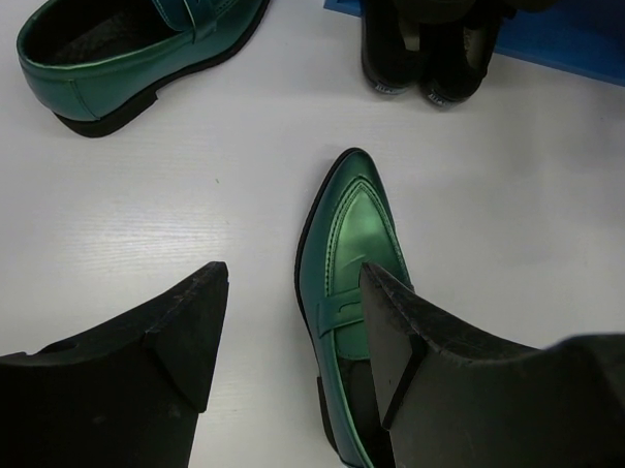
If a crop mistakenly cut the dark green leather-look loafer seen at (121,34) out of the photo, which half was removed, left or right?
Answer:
left
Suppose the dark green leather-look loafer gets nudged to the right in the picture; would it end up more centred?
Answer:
yes
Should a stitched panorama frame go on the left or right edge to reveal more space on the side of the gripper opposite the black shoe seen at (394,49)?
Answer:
left
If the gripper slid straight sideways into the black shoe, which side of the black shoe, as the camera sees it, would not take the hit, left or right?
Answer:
right
